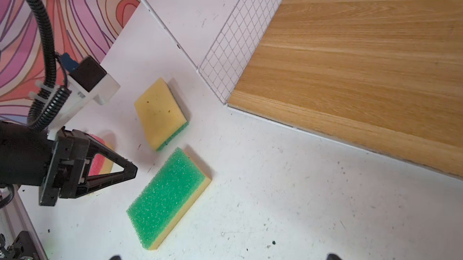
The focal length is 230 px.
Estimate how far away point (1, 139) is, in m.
0.217
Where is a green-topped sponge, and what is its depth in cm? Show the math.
Pixel: (179, 184)
Opposite edges: (137, 234), (194, 164)
Apparent size = √((194 - 137)² + (234 - 164)²) = 90 px
Actual size ≈ 11.6 cm
Distance = focal length × actual size / apparent size = 230 × 11.6 / 90 = 29.6 cm
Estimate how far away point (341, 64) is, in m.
0.273
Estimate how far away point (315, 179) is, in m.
0.247
